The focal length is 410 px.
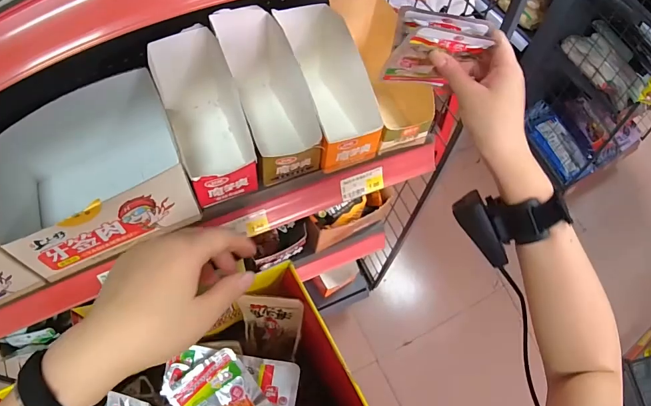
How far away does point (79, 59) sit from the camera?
19.17 inches

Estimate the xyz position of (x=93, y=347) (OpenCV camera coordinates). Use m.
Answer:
(-0.131, 0.080, 0.195)

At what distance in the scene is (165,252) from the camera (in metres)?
0.237

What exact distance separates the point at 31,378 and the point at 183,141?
36.5cm

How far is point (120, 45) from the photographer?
503 mm

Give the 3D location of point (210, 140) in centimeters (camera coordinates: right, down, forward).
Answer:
(-14.2, -8.1, 49.9)

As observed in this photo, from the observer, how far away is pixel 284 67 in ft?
1.692

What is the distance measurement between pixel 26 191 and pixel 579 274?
0.588m

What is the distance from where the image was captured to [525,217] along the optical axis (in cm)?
30.7

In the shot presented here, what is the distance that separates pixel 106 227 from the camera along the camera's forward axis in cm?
36.8

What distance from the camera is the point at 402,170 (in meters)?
0.538

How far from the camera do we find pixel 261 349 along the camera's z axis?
15.83 inches

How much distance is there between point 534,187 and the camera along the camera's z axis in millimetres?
300

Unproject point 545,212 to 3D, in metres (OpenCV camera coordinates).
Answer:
(0.178, 0.002, 0.297)

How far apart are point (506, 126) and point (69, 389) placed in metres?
0.355
